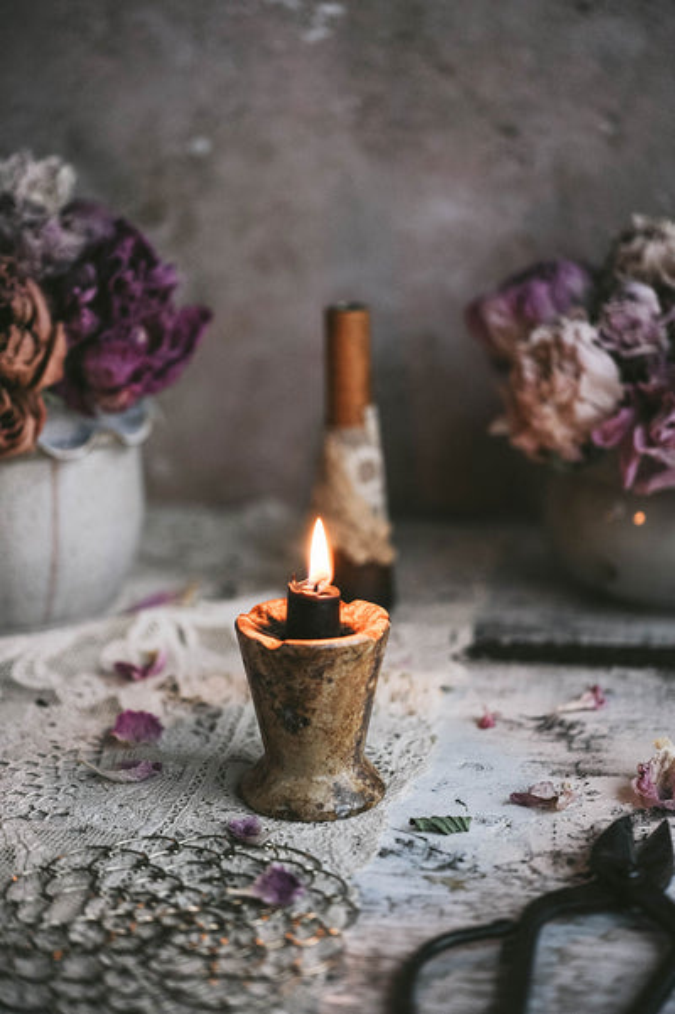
spatial distance the stone candle holder at 313,712 to the candle holder rim at 350,618: 1.7 inches
depth at the lit candle at 314,596: 24.1 inches
nearer of point 552,56 and the candle holder rim: the candle holder rim
range to the stone candle holder at 313,712: 24.3 inches
distance camera to point 642,361: 30.1 inches
point 471,753 depth from viewpoint: 26.6 inches
3D distance between the lit candle at 314,596 and point 471,753: 4.5 inches
